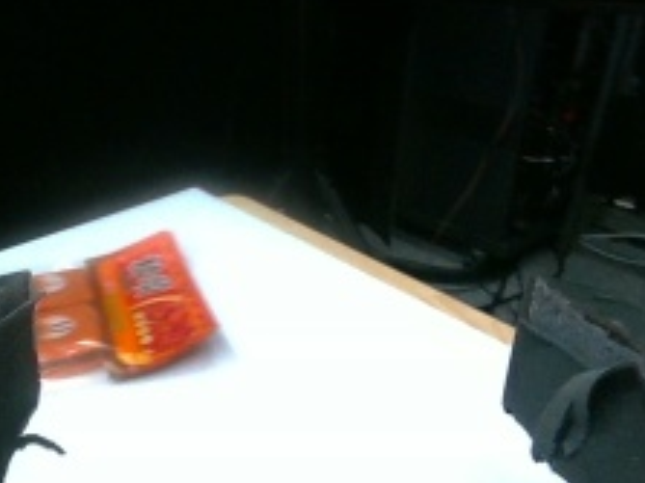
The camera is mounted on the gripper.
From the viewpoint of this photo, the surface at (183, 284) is 0.542 meters away.
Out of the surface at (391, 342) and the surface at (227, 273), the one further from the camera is the surface at (227, 273).
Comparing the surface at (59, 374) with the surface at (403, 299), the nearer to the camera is the surface at (59, 374).
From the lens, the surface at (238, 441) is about 0.397 meters away.
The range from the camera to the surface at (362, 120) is 1.654 meters.
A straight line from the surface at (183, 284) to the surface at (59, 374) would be 0.140 meters long.
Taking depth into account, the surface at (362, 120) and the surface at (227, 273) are 1.133 meters apart.
